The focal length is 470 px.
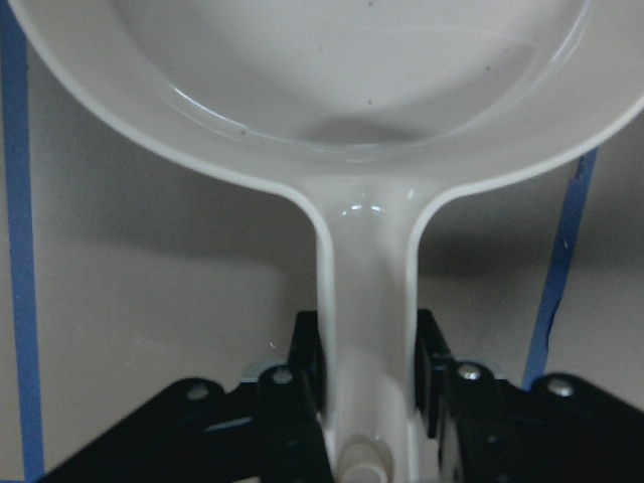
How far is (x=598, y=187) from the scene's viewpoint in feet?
0.69

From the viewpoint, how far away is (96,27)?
0.499ft

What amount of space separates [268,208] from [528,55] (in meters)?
0.12

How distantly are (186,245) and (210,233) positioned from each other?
0.01 metres

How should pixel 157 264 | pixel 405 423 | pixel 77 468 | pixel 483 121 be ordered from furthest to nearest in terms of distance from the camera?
pixel 157 264
pixel 483 121
pixel 405 423
pixel 77 468

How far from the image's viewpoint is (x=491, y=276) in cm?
21.4

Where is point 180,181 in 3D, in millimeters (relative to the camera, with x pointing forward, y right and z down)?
(199, -62, -25)

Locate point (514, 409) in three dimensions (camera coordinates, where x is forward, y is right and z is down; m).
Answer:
(0.107, 0.043, 0.039)

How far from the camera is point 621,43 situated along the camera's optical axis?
0.517 feet

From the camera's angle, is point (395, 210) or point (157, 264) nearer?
point (395, 210)

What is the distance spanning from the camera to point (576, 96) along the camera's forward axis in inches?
6.25

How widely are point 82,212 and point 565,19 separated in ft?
0.68

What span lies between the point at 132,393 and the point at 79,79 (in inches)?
5.59

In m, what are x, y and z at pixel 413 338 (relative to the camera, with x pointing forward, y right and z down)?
(0.136, 0.025, 0.029)

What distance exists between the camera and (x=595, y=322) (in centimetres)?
22.1

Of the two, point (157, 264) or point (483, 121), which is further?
point (157, 264)

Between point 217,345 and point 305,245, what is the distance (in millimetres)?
60

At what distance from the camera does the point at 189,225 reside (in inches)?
7.94

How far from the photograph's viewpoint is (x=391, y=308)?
0.14 m

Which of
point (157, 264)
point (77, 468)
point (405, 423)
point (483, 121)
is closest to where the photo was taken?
point (77, 468)

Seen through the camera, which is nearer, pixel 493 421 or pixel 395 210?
pixel 493 421

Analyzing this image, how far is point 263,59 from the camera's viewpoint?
0.581 feet

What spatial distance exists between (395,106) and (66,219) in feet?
0.48
